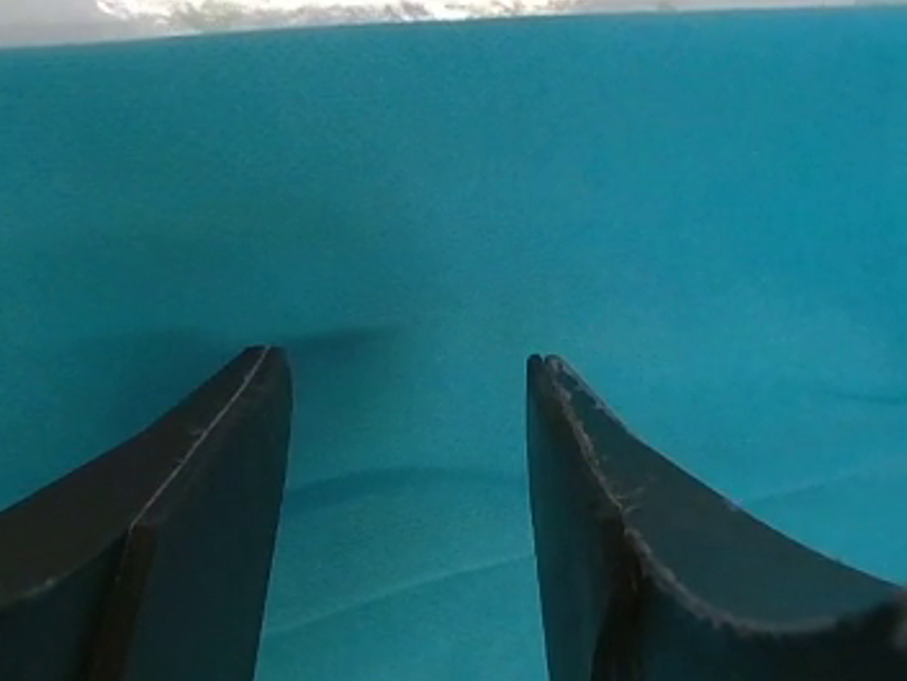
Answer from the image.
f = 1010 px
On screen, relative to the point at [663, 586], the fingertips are higher.
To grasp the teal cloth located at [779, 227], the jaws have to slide right.
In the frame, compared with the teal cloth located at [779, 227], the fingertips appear lower.
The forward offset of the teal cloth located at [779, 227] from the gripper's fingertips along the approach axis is 5.6cm.
